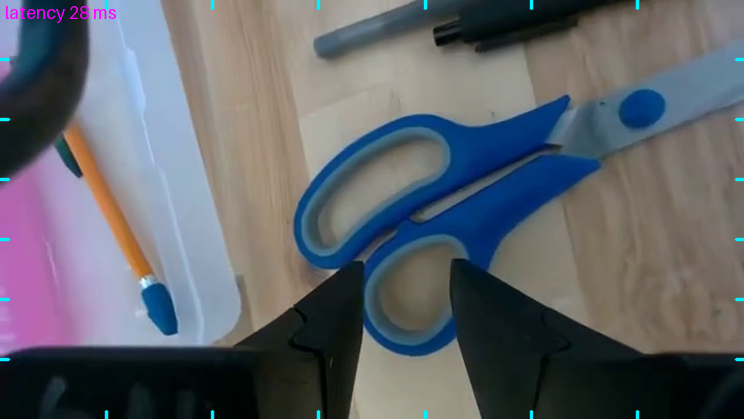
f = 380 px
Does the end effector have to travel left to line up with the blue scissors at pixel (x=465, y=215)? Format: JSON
{"answer": false}
